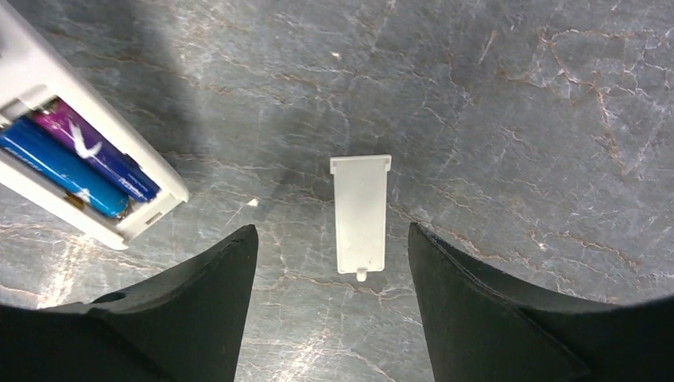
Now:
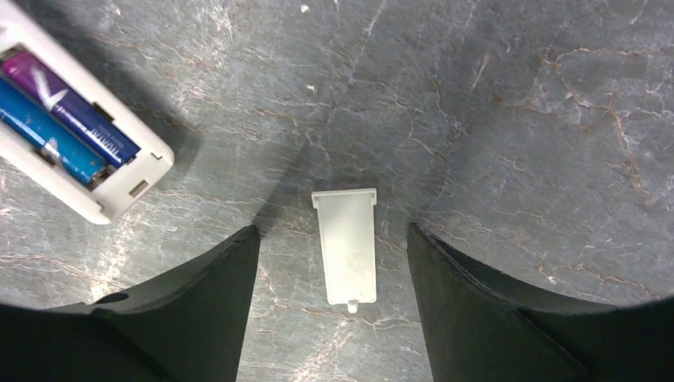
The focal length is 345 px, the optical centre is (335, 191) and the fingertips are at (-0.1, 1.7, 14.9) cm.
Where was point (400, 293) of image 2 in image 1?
[406, 261]
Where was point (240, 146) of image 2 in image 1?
[263, 110]
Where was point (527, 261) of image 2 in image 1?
[521, 228]
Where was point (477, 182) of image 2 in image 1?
[480, 151]
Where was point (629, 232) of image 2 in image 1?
[608, 200]
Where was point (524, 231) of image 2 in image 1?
[520, 198]
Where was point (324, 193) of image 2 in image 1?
[342, 158]
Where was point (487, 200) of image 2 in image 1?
[489, 169]
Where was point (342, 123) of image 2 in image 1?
[362, 90]
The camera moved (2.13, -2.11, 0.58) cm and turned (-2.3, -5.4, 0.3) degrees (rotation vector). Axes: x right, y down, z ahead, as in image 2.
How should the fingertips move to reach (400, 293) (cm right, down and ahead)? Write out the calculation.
Same point in image 1: (406, 261)
Lens distortion: small
Without the rotation = (406, 261) rotated by (2.3, 5.4, -0.3) degrees = (440, 248)
Disparity in y = 248 - 293 = -45 px
Pixels from centre = 248 - 191 = 57 px
Depth = (focal length * move down - pixels from centre * move ahead) / disparity = (345 * (-2.11) - 57 * 0.58) / (-45) = (-727.95 - 33.06) / (-45) = -761.01 / (-45) = 16.9 cm
Right of the camera = (x - centre x) * depth / focal length = (400 - 335) * 16.9 / 345 = 3.2 cm
Down from the camera = (y - centre y) * depth / focal length = (293 - 191) * 16.9 / 345 = 5.0 cm
From the fingertips = (right, down, depth) - fingertips = (3.2, 5.0, 16.9) - (-0.1, 1.7, 14.9) = (3.3, 3.3, 2.0) cm
Is that point where the fingertips would close? no
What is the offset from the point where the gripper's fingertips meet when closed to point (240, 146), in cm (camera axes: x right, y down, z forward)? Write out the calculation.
Same point in image 1: (263, 110)
Lens distortion: small
Without the rotation = (263, 110) rotated by (2.3, 5.4, -0.3) degrees = (295, 97)
Disparity in x = 295 - 240 = 55 px
Pixels from centre = 295 - 335 = -40 px
Depth = (focal length * move right - pixels from centre * move ahead) / disparity = (345 * 2.13 - (-40) * 0.58) / 55 = (734.85 - (-23.2)) / 55 = 758.05 / 55 = 13.8 cm
Right of the camera = (x - centre x) * depth / focal length = (240 - 335) * 13.8 / 345 = -3.8 cm
Down from the camera = (y - centre y) * depth / focal length = (146 - 191) * 13.8 / 345 = -1.8 cm
From the fingertips = (right, down, depth) - fingertips = (-3.8, -1.8, 13.8) - (-0.1, 1.7, 14.9) = (-3.7, -3.5, -1.1) cm
Is that point where the fingertips would close? no
